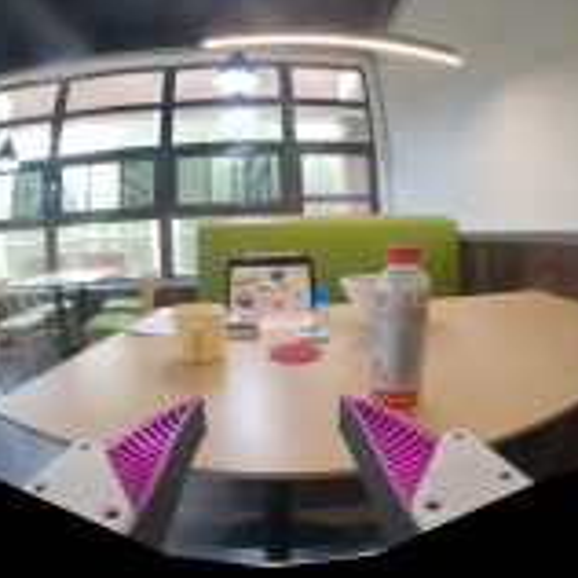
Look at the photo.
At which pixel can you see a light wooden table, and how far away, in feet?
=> (265, 407), 1ft
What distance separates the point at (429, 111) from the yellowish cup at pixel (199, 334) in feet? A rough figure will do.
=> 8ft
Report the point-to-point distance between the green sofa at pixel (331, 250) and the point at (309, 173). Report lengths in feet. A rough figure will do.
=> 7ft
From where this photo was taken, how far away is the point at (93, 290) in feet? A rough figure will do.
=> 9ft
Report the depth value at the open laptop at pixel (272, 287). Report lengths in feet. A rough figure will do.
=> 3ft
